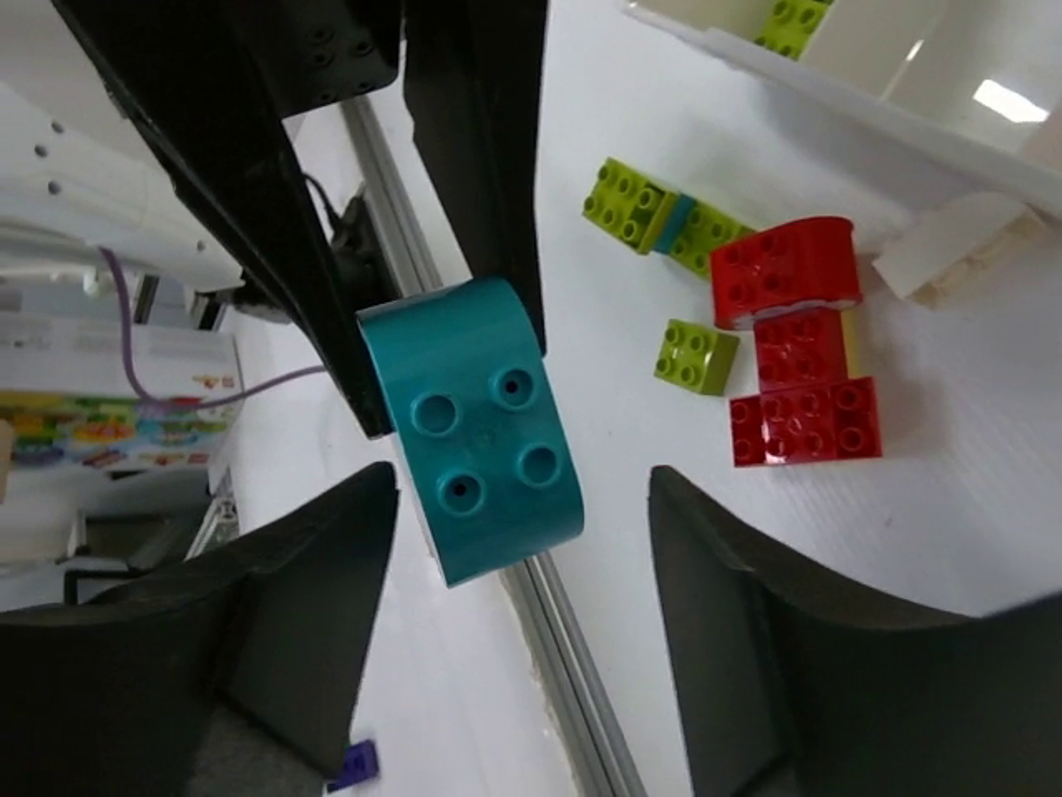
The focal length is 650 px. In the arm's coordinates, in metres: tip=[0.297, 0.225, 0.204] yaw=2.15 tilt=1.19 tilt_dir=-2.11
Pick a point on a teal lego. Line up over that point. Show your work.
Teal lego: pixel (473, 429)
Going straight down, the gripper lands at: (861, 476)
Gap right in the image ≈ 0.012 m, after correcting for the viewing angle (in raw pixels, the point is left of the landing spot)
Gap up in the image ≈ 0.009 m
Image right, in the arm's axes = (cos(yaw), sin(yaw)) = (cos(2.15), sin(2.15)) = (-0.547, 0.837)
Image up, in the arm's axes = (-sin(yaw), cos(yaw)) = (-0.837, -0.547)
Move = gap right × image right + gap up × image up = 0.012 × (-0.547, 0.837) + 0.009 × (-0.837, -0.547) = (-0.014, 0.005) m
Target = tip + move = (0.297, 0.225) + (-0.014, 0.005) = (0.283, 0.230) m
Length of the move = √((-0.014)² + 0.005²) = 0.015 m
Already lined up (within 0.02 m)? 0.015 < 0.02, so yes
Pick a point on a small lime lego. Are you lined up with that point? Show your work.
Small lime lego: pixel (696, 352)
Going straight down, the gripper lands at: (861, 476)
Gap right in the image ≈ -0.067 m
Gap up in the image ≈ 0.060 m
Image right, in the arm's axes = (cos(yaw), sin(yaw)) = (cos(2.15), sin(2.15)) = (-0.547, 0.837)
Image up, in the arm's axes = (-sin(yaw), cos(yaw)) = (-0.837, -0.547)
Move = gap right × image right + gap up × image up = -0.067 × (-0.547, 0.837) + 0.060 × (-0.837, -0.547) = (-0.014, -0.089) m
Target = tip + move = (0.297, 0.225) + (-0.014, -0.089) = (0.283, 0.136) m
Length of the move = √((-0.014)² + (-0.089)²) = 0.090 m
Lined up (within 0.02 m)? 0.090 ≥ 0.02, so no
